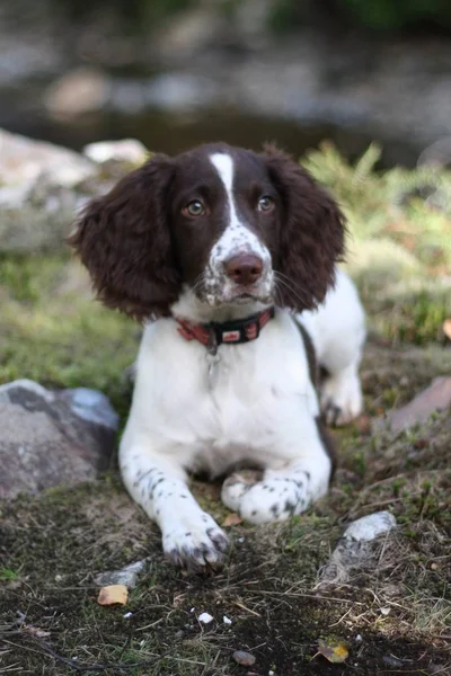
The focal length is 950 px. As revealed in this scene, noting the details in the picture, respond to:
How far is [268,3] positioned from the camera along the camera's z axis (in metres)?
22.6

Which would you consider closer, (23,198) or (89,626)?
(89,626)

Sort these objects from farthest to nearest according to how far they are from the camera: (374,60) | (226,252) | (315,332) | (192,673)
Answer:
(374,60)
(315,332)
(226,252)
(192,673)

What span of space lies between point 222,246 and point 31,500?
3.61ft

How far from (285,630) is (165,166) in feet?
5.13

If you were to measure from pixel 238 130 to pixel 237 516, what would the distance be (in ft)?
36.4

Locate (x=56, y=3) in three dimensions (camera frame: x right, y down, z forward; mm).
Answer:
(-4442, -8809, 25031)

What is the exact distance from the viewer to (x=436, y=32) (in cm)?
1919

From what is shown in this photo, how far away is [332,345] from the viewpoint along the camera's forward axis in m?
4.09

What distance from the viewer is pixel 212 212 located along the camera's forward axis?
119 inches

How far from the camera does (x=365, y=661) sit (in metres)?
2.41

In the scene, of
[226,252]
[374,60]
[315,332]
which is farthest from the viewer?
[374,60]

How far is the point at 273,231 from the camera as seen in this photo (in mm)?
3193

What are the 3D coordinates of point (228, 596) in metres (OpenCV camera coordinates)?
(0.01, 0.74, 2.71)

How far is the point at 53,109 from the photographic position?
1547 centimetres

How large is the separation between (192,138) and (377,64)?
6.72m

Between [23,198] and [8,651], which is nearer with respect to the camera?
[8,651]

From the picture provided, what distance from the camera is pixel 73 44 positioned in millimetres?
23016

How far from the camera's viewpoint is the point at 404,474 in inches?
130

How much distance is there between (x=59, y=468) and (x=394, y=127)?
11.6 m

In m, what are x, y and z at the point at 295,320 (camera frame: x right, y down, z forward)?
(0.27, -0.07, 3.59)

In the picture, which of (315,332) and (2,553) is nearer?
(2,553)

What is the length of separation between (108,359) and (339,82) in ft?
45.3
